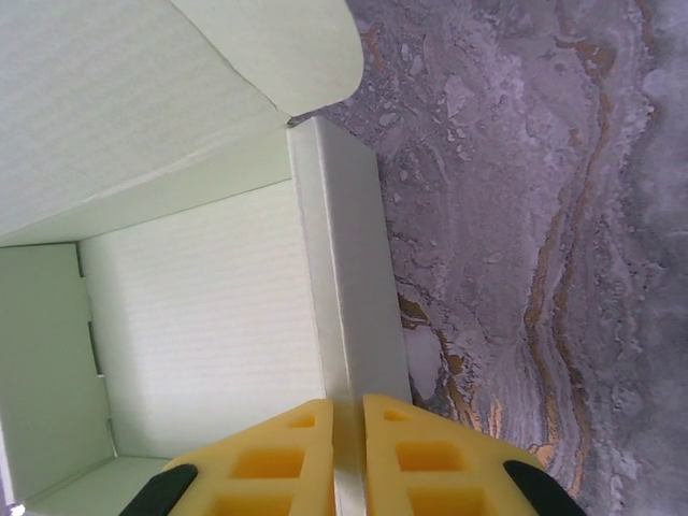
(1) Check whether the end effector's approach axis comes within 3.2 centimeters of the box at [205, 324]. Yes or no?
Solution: No
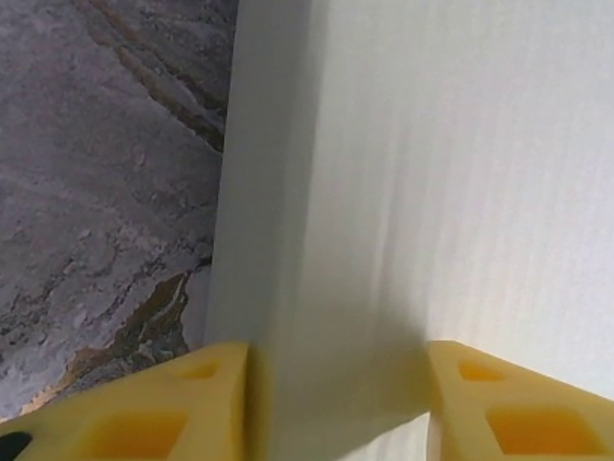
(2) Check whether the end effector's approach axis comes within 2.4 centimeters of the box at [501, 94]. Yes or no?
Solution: No
